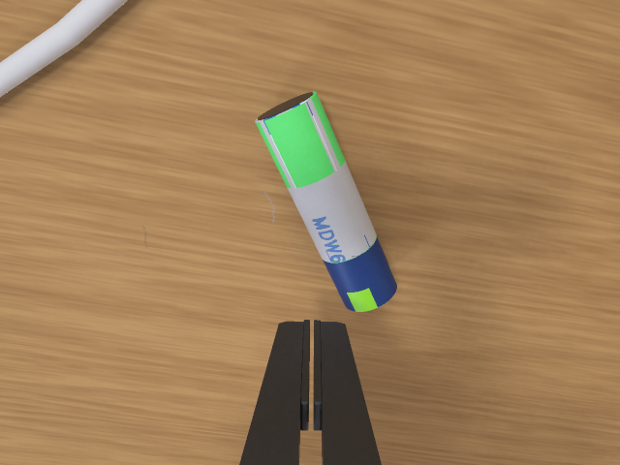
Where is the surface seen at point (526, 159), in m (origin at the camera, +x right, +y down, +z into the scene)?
(0.067, -0.022, 0.136)

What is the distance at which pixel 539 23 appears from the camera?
0.121 m

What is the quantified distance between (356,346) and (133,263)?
0.084 metres

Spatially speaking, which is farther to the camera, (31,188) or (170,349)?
(170,349)

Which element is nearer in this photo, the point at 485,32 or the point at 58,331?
the point at 485,32

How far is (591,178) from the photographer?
0.457 ft

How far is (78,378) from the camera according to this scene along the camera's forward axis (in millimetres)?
166

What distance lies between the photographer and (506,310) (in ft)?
0.521

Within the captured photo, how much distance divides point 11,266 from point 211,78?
9.2cm

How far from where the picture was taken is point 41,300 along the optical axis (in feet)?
0.499

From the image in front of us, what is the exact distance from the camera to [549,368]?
17.0 centimetres

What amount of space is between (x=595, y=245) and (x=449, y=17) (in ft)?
0.296

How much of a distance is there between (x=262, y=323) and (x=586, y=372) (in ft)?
0.417

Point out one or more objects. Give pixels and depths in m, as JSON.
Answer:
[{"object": "battery", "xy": [327, 201], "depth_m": 0.120}]

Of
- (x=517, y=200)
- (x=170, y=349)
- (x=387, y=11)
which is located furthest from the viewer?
(x=170, y=349)

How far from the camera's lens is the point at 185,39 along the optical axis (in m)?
0.120

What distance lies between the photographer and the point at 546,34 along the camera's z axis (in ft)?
0.399

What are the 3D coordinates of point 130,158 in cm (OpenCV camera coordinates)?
(-5.4, -2.2, 13.3)
